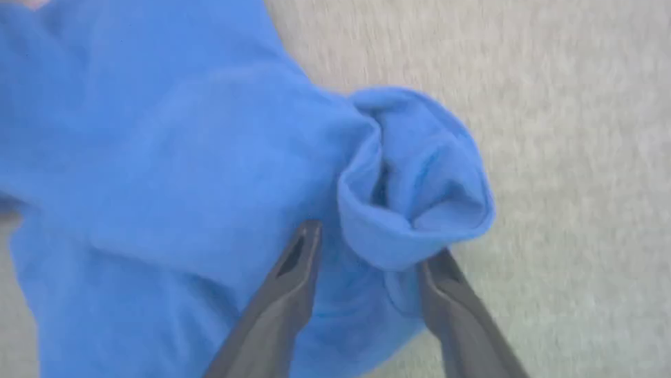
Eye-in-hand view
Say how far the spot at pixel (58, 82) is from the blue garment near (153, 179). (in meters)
around 0.092 m

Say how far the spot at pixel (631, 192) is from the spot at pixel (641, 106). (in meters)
around 0.030 m

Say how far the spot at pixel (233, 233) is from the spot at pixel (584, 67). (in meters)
around 0.136 m

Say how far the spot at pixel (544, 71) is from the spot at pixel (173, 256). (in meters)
around 0.148 m

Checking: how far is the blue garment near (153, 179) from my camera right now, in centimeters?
around 13.3 cm

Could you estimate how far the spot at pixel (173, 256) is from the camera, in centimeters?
around 12.2 cm

